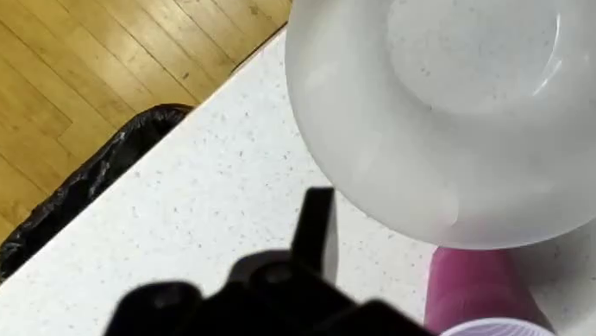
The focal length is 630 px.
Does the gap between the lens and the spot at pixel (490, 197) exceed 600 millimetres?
No
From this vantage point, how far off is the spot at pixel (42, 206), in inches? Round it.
37 inches
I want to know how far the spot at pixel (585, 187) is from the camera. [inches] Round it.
13 inches
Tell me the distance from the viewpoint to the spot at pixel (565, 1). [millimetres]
349 millimetres
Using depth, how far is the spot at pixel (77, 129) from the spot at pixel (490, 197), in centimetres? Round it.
121 centimetres
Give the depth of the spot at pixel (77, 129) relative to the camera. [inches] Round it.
56 inches
